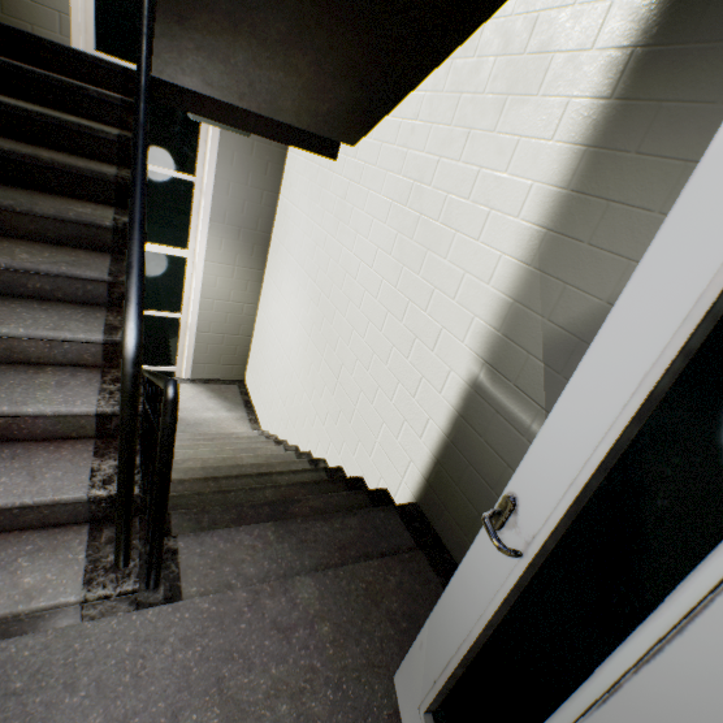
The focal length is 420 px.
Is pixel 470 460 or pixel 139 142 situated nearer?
pixel 139 142

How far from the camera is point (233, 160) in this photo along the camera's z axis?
16.3 feet

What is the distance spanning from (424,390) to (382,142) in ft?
6.28

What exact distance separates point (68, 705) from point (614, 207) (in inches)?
98.5

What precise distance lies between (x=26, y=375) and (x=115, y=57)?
4.09 metres

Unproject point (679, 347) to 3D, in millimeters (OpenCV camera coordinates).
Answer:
(588, -24, 752)

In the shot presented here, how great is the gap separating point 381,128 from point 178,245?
329 cm

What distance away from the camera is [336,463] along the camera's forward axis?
3539 mm

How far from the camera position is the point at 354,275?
3.43 metres

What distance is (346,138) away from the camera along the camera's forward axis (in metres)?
3.44

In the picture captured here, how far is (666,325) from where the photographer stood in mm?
799

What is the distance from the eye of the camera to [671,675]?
2.17ft

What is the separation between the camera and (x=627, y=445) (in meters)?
0.85

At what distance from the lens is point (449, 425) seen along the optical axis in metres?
2.31

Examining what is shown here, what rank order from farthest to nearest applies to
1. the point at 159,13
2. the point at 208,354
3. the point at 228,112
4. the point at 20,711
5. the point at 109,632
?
the point at 208,354 > the point at 228,112 > the point at 159,13 > the point at 109,632 > the point at 20,711

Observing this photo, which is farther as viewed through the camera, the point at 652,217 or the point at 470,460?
the point at 470,460

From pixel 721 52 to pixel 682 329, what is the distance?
1.19 meters

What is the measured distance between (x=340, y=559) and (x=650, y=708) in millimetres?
1501

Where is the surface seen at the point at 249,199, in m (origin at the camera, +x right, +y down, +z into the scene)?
(-1.37, -1.98, 5.23)

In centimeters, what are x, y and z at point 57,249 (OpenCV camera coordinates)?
(-149, -55, 212)

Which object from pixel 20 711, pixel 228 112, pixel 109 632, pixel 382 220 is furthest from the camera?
pixel 228 112

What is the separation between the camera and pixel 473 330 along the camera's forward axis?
218cm

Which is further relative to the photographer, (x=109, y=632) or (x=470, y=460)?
(x=470, y=460)
